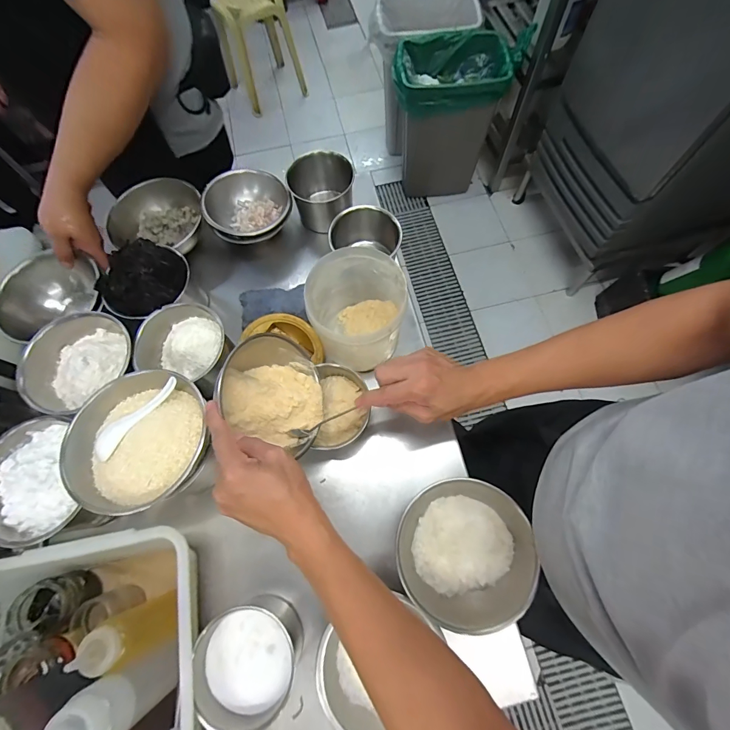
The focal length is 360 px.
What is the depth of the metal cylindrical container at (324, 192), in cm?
68.4
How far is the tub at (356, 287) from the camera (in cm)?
55.8
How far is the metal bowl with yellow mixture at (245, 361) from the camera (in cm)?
47.2
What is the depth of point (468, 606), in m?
0.443
